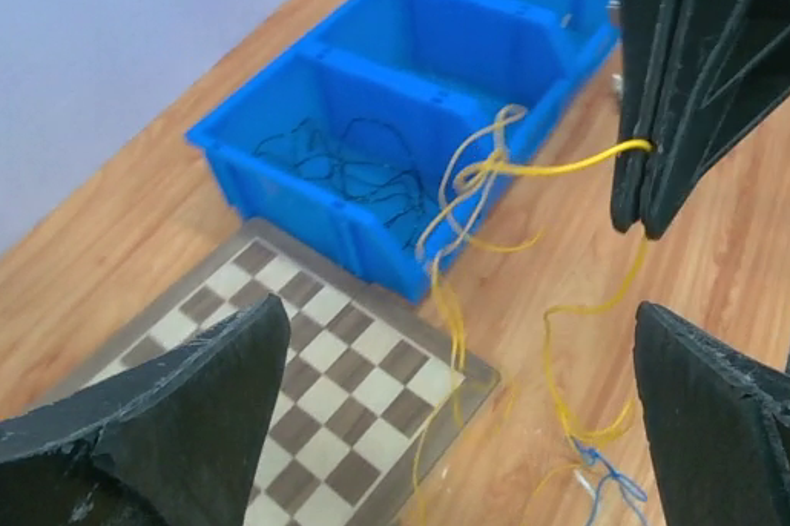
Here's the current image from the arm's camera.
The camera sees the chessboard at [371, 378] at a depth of 52 centimetres.
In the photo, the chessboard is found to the left of the gripper.
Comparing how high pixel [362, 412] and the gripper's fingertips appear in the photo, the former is lower.
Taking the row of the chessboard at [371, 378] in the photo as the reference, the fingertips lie above it.
